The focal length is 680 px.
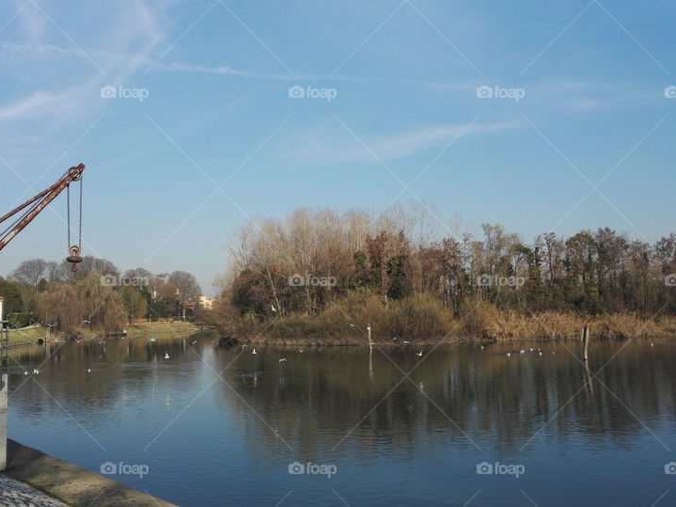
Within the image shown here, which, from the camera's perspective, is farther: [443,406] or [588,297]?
[588,297]

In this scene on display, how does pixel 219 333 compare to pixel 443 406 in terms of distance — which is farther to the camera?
pixel 219 333

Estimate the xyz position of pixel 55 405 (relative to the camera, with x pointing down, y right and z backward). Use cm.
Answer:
(591, -1097, -2566)

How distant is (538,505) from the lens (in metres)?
14.3

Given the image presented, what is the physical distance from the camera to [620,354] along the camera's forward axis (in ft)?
142

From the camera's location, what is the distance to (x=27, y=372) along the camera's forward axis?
36891mm

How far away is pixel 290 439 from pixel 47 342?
50739 mm

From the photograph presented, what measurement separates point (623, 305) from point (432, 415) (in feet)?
153

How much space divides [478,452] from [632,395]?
1143cm

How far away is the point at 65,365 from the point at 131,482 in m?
28.2

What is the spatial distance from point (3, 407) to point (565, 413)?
17.9 m

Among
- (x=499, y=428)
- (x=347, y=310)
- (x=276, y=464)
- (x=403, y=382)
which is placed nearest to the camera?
(x=276, y=464)

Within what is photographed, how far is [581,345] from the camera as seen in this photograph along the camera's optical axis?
50114 mm

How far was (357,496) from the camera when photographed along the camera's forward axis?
14.6 meters

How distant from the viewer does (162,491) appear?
1494 centimetres

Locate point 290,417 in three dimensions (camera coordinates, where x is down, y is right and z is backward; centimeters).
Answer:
(565, -166, -2333)

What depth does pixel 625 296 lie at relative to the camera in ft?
213

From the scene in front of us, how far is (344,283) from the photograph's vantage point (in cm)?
5860

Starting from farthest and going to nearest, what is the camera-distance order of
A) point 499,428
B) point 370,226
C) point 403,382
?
point 370,226 > point 403,382 > point 499,428

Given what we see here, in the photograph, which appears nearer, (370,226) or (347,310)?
(347,310)

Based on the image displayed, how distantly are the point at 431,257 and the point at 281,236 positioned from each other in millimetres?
13678

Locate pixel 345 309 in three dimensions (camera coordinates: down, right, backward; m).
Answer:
(4.54, 0.58, -54.68)

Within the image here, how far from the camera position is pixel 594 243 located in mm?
66729
